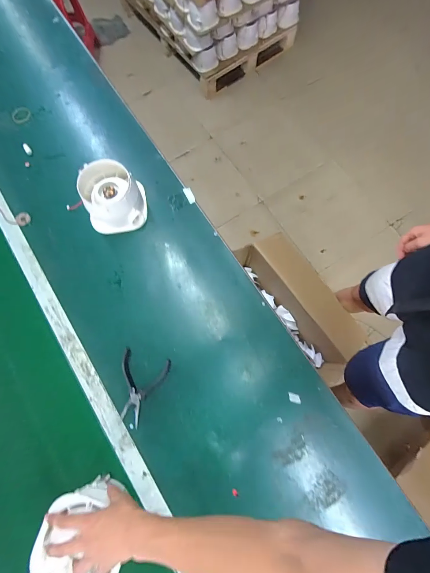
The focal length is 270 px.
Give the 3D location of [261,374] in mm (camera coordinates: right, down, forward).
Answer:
(101, 194, 597)

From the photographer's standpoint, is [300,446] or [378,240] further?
[378,240]

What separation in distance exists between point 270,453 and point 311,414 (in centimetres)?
11.8

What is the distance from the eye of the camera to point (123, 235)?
663 millimetres

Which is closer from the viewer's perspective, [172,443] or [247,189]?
[172,443]

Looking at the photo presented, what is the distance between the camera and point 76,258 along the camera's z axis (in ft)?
2.12

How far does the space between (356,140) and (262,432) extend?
235.9cm

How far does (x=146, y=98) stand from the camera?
1.65m

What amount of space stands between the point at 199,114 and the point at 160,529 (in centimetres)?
200.1

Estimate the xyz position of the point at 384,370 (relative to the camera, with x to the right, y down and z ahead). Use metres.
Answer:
(0.362, 0.179, 0.584)

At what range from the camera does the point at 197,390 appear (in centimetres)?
58.4

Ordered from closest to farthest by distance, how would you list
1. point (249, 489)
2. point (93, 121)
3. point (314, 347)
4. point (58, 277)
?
point (249, 489) < point (58, 277) < point (93, 121) < point (314, 347)

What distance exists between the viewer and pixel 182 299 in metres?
0.63

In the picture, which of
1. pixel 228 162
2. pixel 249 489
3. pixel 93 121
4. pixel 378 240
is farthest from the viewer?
pixel 228 162

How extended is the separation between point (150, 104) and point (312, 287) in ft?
4.95

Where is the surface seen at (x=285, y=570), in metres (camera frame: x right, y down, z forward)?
(0.065, 0.263, 0.250)

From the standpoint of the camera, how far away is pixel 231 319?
2.044 feet

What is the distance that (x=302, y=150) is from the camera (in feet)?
6.59

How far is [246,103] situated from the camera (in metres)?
1.87

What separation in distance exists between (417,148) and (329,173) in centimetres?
112.7

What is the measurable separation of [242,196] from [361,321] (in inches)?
36.28

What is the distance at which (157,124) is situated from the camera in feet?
5.67

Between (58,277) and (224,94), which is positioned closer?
(58,277)
